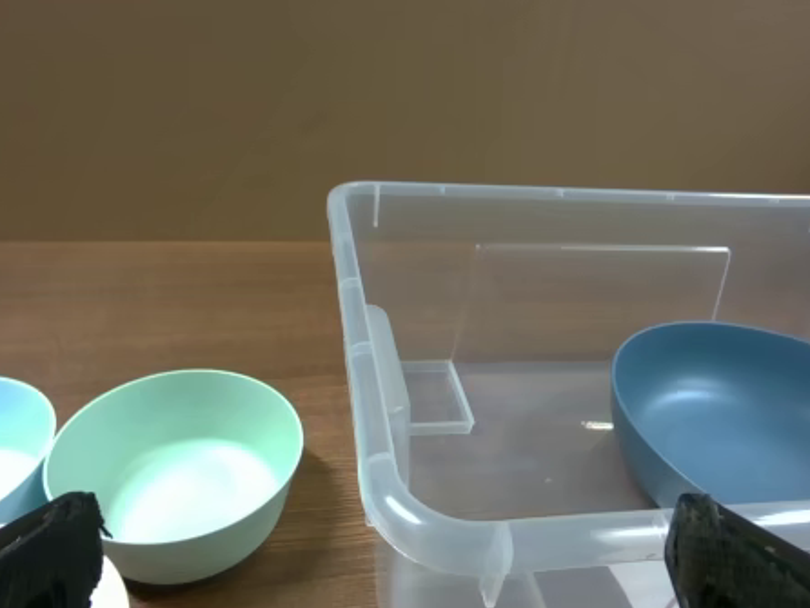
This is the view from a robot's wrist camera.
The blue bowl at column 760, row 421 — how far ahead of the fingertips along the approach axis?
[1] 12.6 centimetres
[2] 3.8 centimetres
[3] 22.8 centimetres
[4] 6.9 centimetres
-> 3
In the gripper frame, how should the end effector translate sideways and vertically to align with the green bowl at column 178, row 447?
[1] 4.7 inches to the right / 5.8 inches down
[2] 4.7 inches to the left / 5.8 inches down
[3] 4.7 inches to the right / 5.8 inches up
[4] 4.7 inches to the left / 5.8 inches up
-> 2
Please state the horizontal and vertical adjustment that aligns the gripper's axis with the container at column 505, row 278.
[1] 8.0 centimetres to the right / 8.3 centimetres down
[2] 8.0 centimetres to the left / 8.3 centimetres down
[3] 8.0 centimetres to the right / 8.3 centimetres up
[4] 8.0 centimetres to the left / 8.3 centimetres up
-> 1
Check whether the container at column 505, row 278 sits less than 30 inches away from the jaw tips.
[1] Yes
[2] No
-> 1
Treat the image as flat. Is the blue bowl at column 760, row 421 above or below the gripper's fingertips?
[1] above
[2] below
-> 1
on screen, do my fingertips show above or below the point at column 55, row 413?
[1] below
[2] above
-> 1
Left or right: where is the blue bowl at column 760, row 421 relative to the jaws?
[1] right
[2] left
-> 1
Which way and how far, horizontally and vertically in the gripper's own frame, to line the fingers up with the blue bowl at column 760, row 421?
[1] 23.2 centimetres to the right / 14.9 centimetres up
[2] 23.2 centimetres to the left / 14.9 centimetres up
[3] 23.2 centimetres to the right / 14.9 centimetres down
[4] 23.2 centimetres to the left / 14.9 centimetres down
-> 3
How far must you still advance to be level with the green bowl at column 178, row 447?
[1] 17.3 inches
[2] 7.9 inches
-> 2
